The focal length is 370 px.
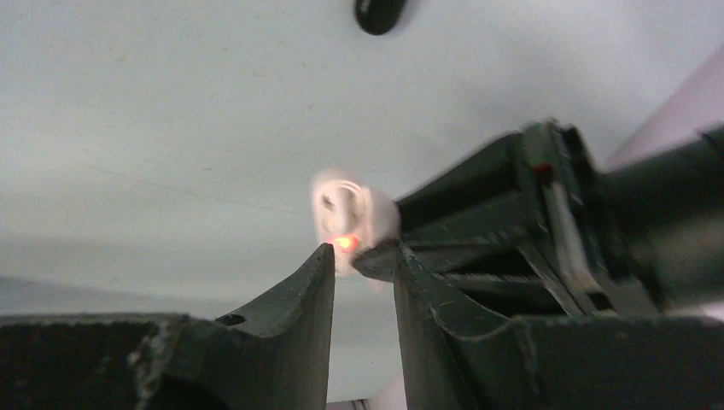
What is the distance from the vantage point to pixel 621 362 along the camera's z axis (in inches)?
1.27

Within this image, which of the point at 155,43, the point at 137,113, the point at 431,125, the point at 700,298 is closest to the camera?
the point at 700,298

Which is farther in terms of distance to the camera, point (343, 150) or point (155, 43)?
point (343, 150)

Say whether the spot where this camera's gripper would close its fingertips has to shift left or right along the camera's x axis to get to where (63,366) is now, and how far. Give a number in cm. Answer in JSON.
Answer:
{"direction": "left", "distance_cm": 2.6}

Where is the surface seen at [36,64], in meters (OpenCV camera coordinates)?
(-0.219, -0.094, 0.242)

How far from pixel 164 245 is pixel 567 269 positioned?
1.219 ft

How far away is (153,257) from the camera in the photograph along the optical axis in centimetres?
37.2

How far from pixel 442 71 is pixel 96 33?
27.9 cm

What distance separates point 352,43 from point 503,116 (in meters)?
0.208

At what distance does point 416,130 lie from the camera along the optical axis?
389mm

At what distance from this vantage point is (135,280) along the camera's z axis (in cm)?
38.3

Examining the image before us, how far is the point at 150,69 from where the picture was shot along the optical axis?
0.267 m

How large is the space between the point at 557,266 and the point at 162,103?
29.4 cm

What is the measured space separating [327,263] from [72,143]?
0.276 meters

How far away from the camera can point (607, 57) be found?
42.1 centimetres

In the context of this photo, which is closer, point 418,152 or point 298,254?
point 418,152

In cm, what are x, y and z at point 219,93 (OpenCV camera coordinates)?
(-11.7, -9.1, 29.5)

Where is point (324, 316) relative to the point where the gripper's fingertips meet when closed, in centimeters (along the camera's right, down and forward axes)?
(-1.1, 1.4, -4.6)

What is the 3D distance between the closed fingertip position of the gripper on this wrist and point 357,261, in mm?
20

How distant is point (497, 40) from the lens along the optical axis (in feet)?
1.165

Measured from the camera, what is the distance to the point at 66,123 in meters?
0.269

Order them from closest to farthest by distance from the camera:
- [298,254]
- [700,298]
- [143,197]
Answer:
[700,298]
[143,197]
[298,254]

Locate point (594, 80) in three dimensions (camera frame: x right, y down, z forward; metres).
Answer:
(0.276, -0.152, 0.438)

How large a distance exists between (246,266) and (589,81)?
462mm

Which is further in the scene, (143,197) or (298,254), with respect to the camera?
(298,254)

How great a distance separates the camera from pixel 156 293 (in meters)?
0.405

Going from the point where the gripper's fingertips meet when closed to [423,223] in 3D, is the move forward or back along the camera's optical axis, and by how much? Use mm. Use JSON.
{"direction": "forward", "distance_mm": 19}
